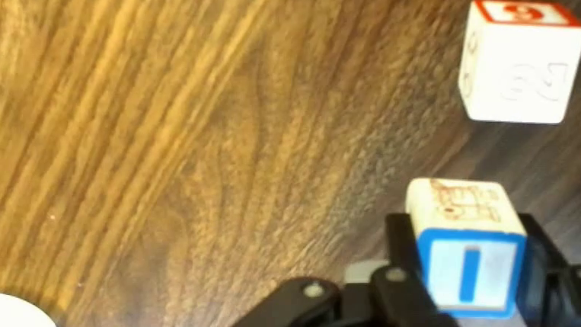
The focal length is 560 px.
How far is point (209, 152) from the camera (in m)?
0.22
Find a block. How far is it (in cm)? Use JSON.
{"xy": [525, 35], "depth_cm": 16.3}
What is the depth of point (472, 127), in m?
0.21
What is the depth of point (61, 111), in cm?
21.0
